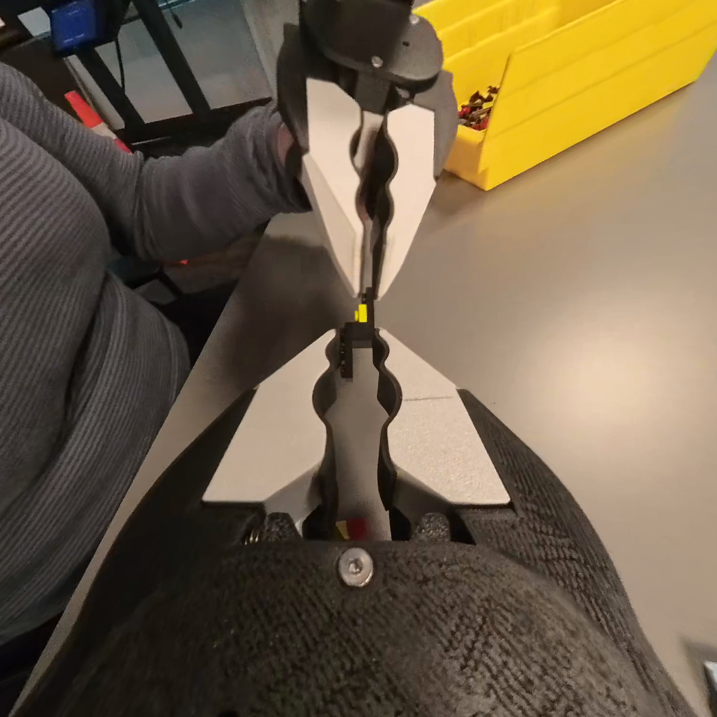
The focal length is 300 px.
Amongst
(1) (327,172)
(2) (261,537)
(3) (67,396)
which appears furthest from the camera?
(3) (67,396)

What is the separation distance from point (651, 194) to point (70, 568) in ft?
1.72

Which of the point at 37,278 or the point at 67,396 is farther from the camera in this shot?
the point at 67,396

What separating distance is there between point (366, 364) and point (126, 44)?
3.52 metres

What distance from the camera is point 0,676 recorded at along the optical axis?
0.745 feet

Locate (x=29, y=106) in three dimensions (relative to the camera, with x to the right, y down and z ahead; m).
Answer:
(-0.245, -0.187, 0.224)

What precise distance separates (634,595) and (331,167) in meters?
0.22

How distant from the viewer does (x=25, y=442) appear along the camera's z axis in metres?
0.17

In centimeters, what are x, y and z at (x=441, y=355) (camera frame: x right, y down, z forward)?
(5.7, -0.2, 20.6)

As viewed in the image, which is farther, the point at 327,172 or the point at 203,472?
the point at 327,172

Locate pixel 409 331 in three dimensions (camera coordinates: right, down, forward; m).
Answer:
(0.038, -0.020, 0.223)

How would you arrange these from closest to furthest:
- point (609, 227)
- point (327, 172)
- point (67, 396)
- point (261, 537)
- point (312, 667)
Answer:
1. point (312, 667)
2. point (261, 537)
3. point (327, 172)
4. point (67, 396)
5. point (609, 227)

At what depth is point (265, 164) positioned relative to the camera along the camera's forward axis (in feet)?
0.78

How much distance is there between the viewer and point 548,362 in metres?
0.19

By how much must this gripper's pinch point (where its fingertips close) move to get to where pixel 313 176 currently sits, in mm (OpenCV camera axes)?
(-19, -66, -22)

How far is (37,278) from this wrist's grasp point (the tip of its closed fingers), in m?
0.20

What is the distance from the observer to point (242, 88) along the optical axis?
2.32 meters

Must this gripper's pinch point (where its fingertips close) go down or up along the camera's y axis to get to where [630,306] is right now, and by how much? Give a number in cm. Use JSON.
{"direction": "up", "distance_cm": 2.0}

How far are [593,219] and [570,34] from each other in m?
0.13

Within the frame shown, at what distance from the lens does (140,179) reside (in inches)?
11.23

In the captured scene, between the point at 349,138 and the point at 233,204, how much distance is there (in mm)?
172

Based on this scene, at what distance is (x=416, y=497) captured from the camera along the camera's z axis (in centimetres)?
6.8

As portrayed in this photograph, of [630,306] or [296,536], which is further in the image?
[630,306]

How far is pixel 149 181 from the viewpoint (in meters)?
0.28

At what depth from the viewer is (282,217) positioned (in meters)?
0.35

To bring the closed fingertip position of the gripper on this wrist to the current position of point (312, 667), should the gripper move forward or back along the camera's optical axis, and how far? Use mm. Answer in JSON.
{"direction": "back", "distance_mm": 113}

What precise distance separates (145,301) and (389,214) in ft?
0.91
